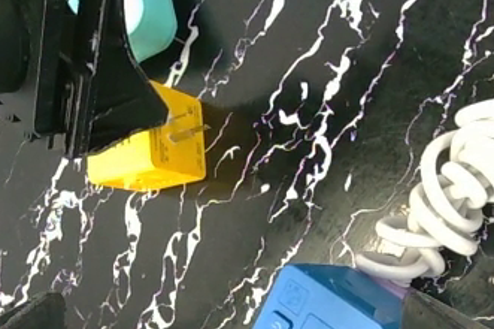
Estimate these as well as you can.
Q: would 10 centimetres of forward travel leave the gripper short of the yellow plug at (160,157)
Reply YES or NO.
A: YES.
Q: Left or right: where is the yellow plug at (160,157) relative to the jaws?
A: Left.
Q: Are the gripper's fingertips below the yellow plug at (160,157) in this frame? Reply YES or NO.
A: YES.
